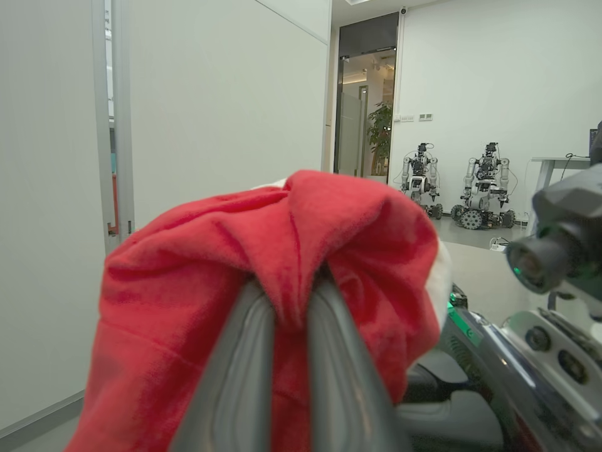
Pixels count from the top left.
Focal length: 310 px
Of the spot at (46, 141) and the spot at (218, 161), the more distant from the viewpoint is the spot at (218, 161).
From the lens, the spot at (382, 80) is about 4.5 meters away.
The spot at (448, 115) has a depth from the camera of 3.8 meters.
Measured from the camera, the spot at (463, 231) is 3.4 meters away.
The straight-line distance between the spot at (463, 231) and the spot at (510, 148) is 1.1 meters.
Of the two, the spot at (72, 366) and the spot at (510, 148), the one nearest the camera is the spot at (72, 366).
